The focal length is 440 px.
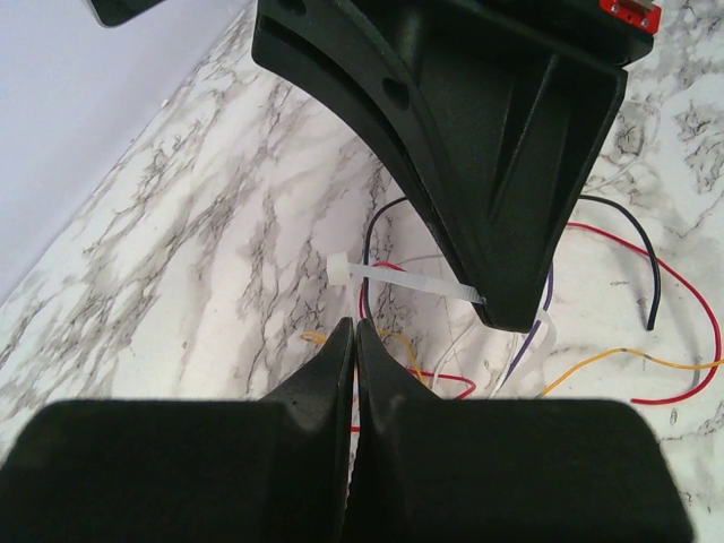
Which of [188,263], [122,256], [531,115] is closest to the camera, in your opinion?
[531,115]

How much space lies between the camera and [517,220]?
0.131 metres

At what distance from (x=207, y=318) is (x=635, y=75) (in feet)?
1.163

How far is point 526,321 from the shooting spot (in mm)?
135

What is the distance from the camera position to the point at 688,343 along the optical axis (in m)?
0.207

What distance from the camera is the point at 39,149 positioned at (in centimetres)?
50.3

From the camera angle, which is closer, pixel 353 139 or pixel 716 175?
pixel 716 175

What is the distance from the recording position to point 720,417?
18.8cm

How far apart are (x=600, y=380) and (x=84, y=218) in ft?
1.729

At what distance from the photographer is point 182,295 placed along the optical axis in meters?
0.362

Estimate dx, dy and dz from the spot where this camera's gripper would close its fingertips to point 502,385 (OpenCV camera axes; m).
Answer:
(0.080, 0.040, 0.080)

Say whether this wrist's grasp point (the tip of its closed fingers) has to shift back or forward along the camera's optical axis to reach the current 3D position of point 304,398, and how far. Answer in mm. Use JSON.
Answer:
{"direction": "back", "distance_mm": 68}

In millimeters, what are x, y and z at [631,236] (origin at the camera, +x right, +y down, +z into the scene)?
(150, -20, 245)

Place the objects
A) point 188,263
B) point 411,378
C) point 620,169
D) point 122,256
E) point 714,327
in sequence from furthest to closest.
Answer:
point 122,256 → point 188,263 → point 620,169 → point 714,327 → point 411,378

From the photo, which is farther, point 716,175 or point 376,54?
point 716,175

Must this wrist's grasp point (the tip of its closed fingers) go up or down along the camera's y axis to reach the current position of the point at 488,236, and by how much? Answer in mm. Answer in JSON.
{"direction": "up", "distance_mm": 28}

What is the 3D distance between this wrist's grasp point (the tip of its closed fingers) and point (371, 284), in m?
0.147

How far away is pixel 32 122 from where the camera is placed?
49.4 centimetres

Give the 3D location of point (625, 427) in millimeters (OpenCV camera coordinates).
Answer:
(20, 12, 33)

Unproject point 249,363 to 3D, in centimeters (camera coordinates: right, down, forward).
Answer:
(-7.6, 6.1, 29.9)

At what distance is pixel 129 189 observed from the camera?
0.493 m

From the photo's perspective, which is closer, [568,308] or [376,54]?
[376,54]

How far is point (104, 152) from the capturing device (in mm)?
562

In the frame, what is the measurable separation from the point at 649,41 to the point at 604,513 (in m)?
0.127

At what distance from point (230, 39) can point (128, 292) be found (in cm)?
41.2

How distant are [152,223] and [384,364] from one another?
40.4 cm

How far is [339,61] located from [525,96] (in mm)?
52
